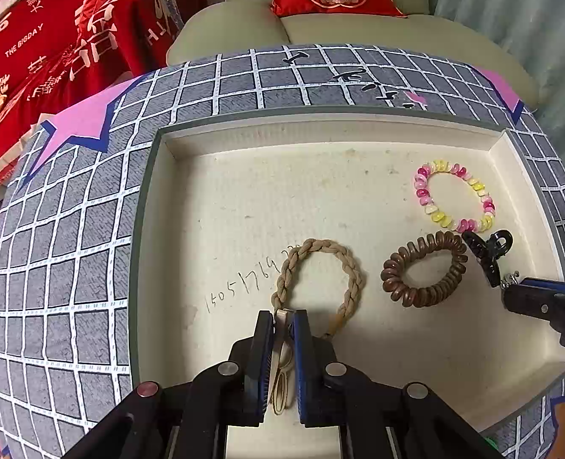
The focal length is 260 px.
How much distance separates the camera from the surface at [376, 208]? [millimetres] 159
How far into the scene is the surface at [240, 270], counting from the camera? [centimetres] 14.4
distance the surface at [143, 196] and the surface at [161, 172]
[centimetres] 2.8
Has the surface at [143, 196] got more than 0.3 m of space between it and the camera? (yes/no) No.
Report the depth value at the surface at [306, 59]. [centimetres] 24.1
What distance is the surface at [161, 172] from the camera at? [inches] 6.1
